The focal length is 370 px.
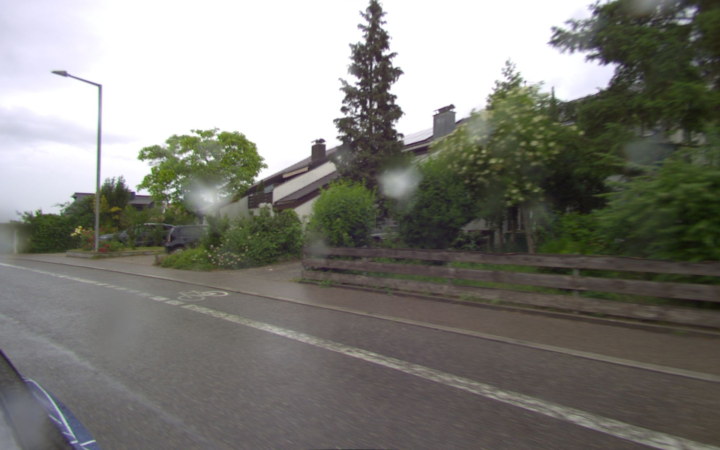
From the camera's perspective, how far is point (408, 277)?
7302 millimetres

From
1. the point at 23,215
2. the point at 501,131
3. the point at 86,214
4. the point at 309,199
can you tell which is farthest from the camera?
the point at 86,214

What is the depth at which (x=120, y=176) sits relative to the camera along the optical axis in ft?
86.8

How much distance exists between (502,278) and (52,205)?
2979 centimetres

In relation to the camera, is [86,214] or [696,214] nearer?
[696,214]

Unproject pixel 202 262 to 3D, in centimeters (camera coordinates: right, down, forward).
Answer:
(-510, 126, 1258)

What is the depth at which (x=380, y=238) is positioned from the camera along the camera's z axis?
35.1 ft

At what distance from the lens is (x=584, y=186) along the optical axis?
353 inches

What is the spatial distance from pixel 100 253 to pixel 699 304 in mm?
21157

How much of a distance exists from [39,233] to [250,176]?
48.3 feet

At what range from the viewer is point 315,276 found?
8924 mm

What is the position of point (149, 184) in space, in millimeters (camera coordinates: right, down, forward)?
(-11742, -2167, 21414)

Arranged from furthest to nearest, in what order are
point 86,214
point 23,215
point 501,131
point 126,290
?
point 86,214 > point 23,215 > point 126,290 > point 501,131

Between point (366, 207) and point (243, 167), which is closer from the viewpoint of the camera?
point (366, 207)

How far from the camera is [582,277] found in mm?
5333

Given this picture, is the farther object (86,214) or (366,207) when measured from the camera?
(86,214)

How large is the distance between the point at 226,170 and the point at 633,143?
18923 millimetres

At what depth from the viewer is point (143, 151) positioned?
2097cm

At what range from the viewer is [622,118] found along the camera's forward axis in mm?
7762

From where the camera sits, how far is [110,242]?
18.7 meters

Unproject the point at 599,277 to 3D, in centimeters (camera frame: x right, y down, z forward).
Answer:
(339, 73, 519)

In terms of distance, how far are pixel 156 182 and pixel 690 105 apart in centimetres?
2276

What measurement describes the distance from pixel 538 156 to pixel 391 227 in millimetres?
4269
